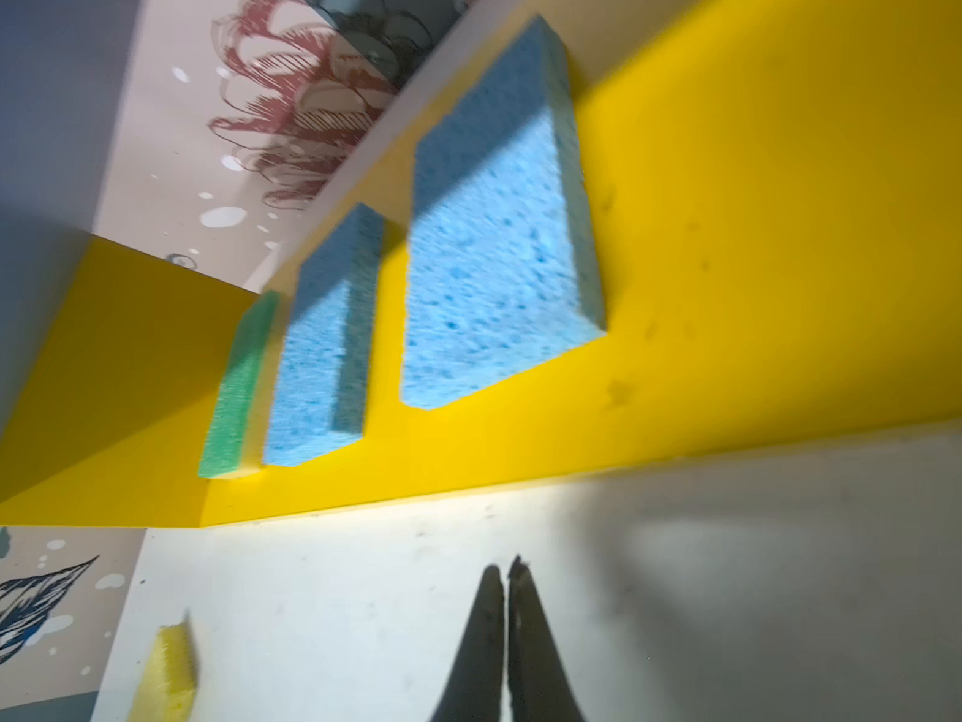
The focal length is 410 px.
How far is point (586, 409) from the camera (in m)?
0.11
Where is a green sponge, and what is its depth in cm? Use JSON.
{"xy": [231, 457], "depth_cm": 24.8}
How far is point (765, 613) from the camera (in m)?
0.08
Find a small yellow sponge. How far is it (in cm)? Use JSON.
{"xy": [165, 695], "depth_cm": 26.2}
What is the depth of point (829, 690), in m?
0.07
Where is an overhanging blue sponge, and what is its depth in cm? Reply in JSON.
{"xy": [504, 276], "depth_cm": 12.3}
